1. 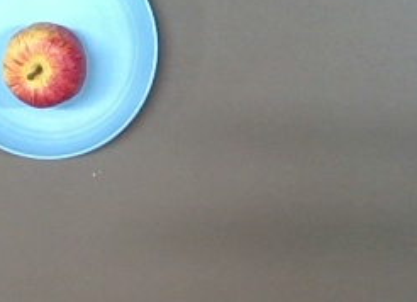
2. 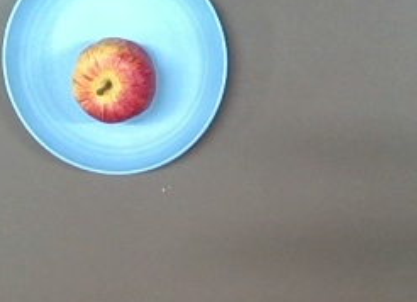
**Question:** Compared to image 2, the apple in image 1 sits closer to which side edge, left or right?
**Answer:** left

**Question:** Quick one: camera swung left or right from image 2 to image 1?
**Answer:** right

